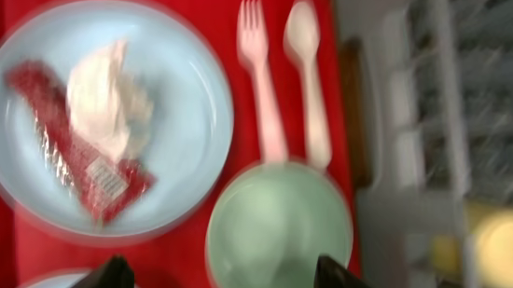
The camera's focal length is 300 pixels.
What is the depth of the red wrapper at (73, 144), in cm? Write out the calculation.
Physical size ~ 13.3 cm
Opposite edges: (7, 74), (129, 204)
Size in the image = sqrt((129 - 7)**2 + (204 - 74)**2) = 178 px
Depth = focal length * physical size / size in the image = 300 * 13.3 / 178 = 22.4 cm
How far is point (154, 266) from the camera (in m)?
0.25
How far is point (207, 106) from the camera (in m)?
0.27
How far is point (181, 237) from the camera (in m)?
0.26
